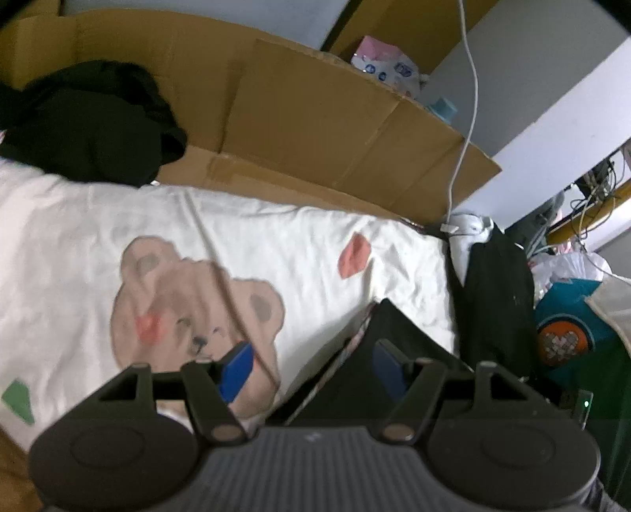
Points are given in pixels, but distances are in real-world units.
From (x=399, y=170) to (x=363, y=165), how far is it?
2.47 inches

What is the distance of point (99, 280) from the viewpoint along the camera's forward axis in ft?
0.869

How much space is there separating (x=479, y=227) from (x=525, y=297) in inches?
7.20

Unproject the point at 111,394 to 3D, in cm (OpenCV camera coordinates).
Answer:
(-6.5, 3.8, 7.1)

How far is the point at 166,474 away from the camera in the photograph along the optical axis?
4.3cm

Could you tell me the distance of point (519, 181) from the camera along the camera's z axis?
0.443m

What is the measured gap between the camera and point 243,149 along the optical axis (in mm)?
431

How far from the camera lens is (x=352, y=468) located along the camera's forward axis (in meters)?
0.048

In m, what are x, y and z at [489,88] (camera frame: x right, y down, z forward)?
(0.340, -0.362, 0.398)

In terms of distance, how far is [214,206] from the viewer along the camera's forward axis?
365 mm

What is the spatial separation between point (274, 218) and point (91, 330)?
0.910 feet

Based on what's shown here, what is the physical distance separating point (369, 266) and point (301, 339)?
0.161 metres

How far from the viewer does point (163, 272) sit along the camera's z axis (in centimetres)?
30.3

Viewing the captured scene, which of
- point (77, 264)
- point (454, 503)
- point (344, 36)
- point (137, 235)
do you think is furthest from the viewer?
point (344, 36)

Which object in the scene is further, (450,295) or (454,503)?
(450,295)

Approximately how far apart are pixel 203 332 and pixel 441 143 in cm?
42.4

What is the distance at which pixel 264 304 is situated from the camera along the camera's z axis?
34.3 cm

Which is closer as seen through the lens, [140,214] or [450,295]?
[140,214]

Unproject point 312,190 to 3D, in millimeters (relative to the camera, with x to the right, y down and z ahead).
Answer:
(-3, -146, 486)

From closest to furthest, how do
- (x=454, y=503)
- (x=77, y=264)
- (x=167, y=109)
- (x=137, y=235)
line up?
1. (x=454, y=503)
2. (x=77, y=264)
3. (x=137, y=235)
4. (x=167, y=109)

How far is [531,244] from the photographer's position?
60.3 cm

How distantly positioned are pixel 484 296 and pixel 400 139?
1.029 feet

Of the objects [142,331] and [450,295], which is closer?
[142,331]
